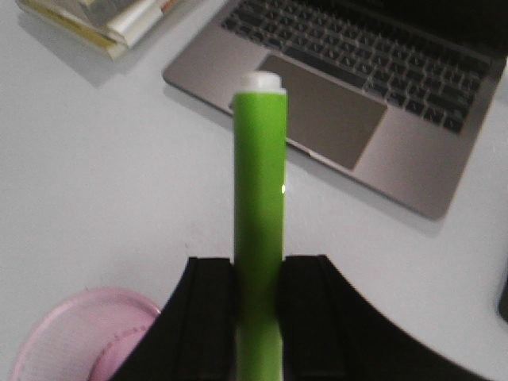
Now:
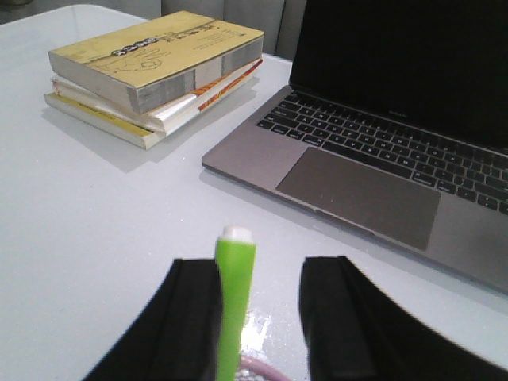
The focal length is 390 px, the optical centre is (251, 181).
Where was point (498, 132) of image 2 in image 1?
[474, 28]
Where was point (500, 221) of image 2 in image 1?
[435, 136]
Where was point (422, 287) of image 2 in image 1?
[340, 200]
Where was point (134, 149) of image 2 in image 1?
[102, 60]
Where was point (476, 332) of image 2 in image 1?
[373, 239]
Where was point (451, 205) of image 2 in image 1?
[393, 121]
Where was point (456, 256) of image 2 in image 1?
[376, 173]
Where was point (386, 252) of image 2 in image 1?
[319, 167]
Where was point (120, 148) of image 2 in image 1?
[89, 60]
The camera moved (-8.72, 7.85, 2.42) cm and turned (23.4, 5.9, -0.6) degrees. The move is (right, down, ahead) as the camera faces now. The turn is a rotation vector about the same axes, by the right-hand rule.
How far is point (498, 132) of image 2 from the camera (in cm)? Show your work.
Match in image 1: (474, 28)
Lens distortion: small
With the camera's turn undone = (474, 28) rotated by (-23.4, -5.9, 0.6) degrees = (411, 200)
Disparity in x = 411 − 498 = -87 px
Pixels from centre = 411 − 251 = 160 px
Depth = (focal length × move right − pixels from centre × move ahead) / disparity = (390 × (-8.72) − 160 × 2.42) / (-87) = (-3400.8 − 387.2) / (-87) = -3788 / (-87) = 43.5 cm
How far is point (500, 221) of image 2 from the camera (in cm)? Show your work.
Match in image 1: (435, 136)
Lens distortion: small
With the camera's turn undone = (435, 136) rotated by (-23.4, -5.9, 0.6) degrees = (393, 299)
Disparity in x = 393 − 500 = -107 px
Pixels from centre = 393 − 251 = 142 px
Depth = (focal length × move right − pixels from centre × move ahead) / disparity = (390 × (-8.72) − 142 × 2.42) / (-107) = (-3400.8 − 343.64) / (-107) = -3744.44 / (-107) = 35.0 cm
